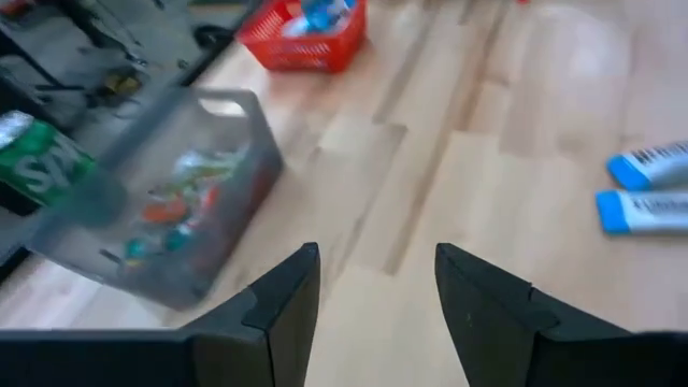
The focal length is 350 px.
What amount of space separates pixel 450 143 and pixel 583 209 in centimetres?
11.9

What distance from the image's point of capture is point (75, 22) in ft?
10.027

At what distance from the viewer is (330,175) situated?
1.117 feet

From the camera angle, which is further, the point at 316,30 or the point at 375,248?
the point at 316,30

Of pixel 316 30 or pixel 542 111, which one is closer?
pixel 542 111

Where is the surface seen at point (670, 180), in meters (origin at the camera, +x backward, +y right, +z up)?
(-0.237, 0.223, 0.012)

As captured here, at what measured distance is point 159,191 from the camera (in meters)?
0.348

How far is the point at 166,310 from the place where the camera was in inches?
11.76

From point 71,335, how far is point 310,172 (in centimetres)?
31.9

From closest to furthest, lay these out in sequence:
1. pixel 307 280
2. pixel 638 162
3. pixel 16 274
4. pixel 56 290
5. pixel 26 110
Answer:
pixel 307 280 < pixel 638 162 < pixel 56 290 < pixel 16 274 < pixel 26 110

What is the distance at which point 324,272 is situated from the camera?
11.00 inches

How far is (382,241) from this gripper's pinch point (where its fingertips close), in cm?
17.4

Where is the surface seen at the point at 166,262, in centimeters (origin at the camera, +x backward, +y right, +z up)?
(-25.2, -13.1, -4.8)

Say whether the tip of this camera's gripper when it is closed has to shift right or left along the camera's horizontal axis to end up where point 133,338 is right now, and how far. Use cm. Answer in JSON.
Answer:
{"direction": "left", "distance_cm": 3.2}

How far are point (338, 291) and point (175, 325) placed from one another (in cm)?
14.2

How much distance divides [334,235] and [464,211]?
0.355ft

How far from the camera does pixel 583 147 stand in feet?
0.922

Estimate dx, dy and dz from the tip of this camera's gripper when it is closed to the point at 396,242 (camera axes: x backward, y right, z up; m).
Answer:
(-0.168, 0.029, -0.017)

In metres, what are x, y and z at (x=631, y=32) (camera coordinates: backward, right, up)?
(-0.342, 0.283, 0.163)

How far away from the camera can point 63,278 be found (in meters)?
0.357

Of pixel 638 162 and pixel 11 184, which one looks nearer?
pixel 638 162

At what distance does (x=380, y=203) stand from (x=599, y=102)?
0.699 ft

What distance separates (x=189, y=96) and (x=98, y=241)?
170 mm

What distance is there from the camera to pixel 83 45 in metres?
3.363

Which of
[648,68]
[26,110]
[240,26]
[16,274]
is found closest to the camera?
[648,68]

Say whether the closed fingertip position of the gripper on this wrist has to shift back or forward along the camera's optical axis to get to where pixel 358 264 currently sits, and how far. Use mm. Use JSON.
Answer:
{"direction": "forward", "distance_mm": 165}

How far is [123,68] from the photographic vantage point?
9.498ft
